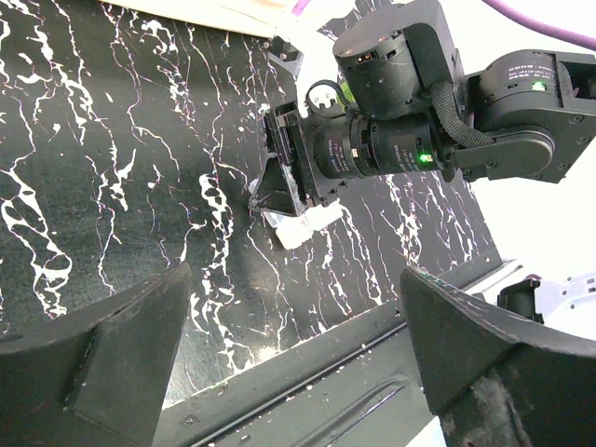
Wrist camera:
Operator: What depth does the camera see the point at (x=477, y=44) at in millimeters?
Robot: 738 millimeters
Operator: What is the true 3D distance from the point at (x=55, y=347) to the point at (x=477, y=44) in millimeters?
Robot: 882 millimeters
Operator: Along the viewing direction, how far away is the point at (x=55, y=347) in millimeters?
Robot: 68 millimeters
Operator: Tell me how far it is between the point at (x=303, y=44) and the point at (x=215, y=228). (Unit: millimeters)
Robot: 192 millimeters
Operator: Quick one: the point at (x=215, y=228) nearer the lens than the point at (x=470, y=291)?
Robot: yes
Operator: Give the 3D distance separating the point at (x=209, y=326) and the point at (x=293, y=255). (Unit: millimeters)
Robot: 128 millimeters
